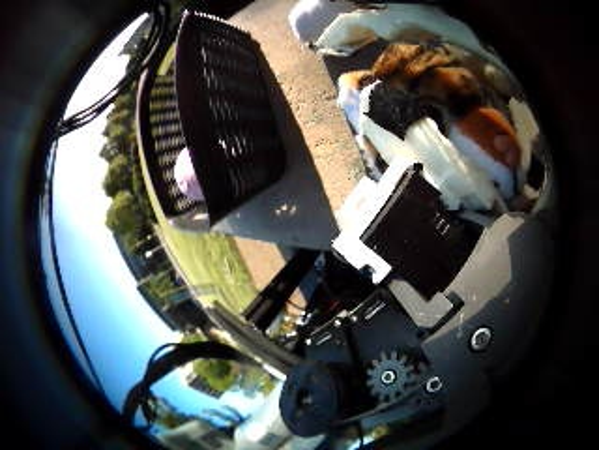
Query: From this vantage point, how far off is point [326, 225], in cm?
Result: 22.7cm
Query: Quick one: depth of point [347, 173], in cm?
Result: 17.1cm
Query: What's the distance to point [326, 156] from the camera position, in cm?
Result: 17.3cm
Query: Roughly how far is point [326, 225] from point [306, 203] in the actual scene, in cm?
Result: 4.9cm
Query: Looking at this photo, would you say point [309, 177] is nearer to the camera than point [270, 297]?
Result: Yes
Query: Depth comparison between point [343, 130] and point [306, 203]: which is farther?
Result: Point [306, 203]
